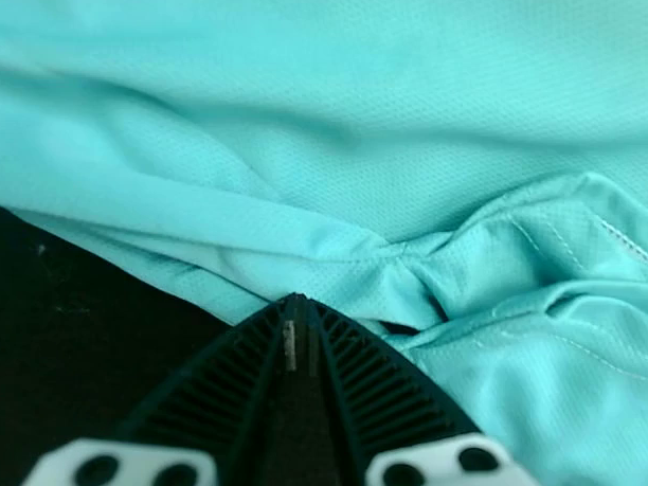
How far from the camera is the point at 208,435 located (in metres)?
0.08

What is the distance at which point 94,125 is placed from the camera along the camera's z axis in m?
0.13

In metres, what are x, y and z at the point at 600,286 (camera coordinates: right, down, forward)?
(0.076, 0.012, 0.134)

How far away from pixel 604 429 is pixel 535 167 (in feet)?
0.28

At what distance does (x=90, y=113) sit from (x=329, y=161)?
65mm

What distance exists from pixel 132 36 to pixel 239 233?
0.185ft

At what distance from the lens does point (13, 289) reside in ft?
0.51

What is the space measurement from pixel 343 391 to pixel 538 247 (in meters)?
0.07

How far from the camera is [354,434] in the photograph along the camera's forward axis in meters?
0.09

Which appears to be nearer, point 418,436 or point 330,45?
point 418,436

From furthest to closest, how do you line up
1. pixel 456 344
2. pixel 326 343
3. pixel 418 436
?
pixel 456 344
pixel 326 343
pixel 418 436

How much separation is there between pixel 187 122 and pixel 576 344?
0.13m

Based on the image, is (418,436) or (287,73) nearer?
(418,436)

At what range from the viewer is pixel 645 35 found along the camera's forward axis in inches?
4.42

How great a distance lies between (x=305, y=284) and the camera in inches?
5.48

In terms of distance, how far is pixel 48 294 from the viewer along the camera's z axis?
0.509 ft

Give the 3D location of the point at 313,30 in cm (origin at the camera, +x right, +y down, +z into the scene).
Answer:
(-0.2, -5.2, 11.6)

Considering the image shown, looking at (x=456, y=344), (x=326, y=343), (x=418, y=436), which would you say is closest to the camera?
(x=418, y=436)

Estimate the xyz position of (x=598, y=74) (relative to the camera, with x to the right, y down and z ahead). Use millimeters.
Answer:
(65, -40, 115)

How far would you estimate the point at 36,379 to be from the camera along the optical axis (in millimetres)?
170

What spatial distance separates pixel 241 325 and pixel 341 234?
3.9 centimetres

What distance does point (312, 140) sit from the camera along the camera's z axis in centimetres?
12.8
